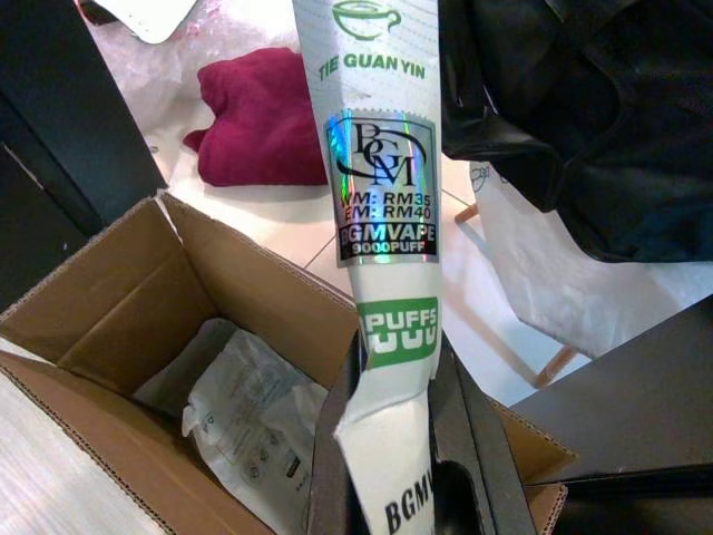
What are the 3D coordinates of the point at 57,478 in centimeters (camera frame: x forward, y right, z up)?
(63.9, -42.4, -30.6)

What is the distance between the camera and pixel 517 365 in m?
0.776

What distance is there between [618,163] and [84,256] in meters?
0.443

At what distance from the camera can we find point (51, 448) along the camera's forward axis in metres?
0.656

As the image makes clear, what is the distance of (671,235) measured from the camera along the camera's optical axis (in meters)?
0.382

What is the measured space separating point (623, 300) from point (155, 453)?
18.36 inches

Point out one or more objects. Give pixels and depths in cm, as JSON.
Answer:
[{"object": "long white vape packet", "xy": [384, 190], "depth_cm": 6.6}]

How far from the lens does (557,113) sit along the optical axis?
0.382 metres

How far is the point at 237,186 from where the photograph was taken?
918 millimetres

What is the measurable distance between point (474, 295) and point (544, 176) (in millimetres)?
452

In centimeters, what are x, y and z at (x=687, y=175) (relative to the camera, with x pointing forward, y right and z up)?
(33.4, 24.1, 6.2)

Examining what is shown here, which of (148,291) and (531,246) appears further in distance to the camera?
(531,246)

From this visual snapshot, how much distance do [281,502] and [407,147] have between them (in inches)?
20.08

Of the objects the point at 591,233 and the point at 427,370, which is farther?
the point at 591,233

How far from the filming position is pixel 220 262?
17.60 inches

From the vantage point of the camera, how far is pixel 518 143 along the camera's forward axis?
0.387 m

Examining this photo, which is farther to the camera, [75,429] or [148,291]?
[148,291]

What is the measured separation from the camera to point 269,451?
1.688 feet
